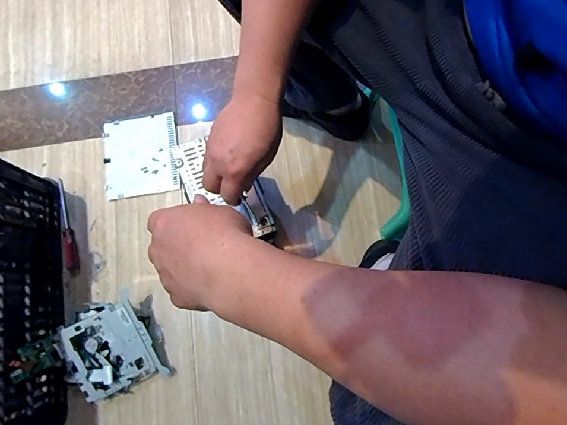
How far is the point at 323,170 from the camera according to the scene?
0.723 metres

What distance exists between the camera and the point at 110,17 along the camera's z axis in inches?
32.69

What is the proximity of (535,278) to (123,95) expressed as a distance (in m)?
0.821

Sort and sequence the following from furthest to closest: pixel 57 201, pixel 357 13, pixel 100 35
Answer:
pixel 100 35, pixel 57 201, pixel 357 13

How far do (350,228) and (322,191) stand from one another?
9.5 centimetres

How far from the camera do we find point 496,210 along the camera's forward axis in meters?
0.286

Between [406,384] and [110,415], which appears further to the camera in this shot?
[110,415]

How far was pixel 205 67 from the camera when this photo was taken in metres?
0.785

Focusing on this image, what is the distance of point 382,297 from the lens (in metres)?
0.188

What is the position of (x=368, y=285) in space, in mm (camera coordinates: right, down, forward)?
(49, 41, 197)

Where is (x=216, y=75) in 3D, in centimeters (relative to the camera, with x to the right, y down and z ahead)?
(-15.0, -30.7, 77.9)

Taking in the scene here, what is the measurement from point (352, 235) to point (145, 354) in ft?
1.467

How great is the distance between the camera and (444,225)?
11.79 inches

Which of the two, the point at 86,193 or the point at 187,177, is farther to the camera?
the point at 86,193

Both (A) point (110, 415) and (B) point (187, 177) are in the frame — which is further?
(A) point (110, 415)

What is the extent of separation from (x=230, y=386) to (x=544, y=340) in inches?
23.52

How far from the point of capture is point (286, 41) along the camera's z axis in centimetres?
34.2

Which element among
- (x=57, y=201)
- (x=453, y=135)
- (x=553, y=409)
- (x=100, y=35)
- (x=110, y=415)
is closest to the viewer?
(x=553, y=409)

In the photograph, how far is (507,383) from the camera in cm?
15.5

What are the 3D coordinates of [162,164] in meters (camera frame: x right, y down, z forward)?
(-0.257, -0.103, 0.737)

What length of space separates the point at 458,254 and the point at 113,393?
2.093 feet

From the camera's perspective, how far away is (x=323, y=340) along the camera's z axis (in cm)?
18.9

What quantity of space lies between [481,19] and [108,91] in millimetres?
753
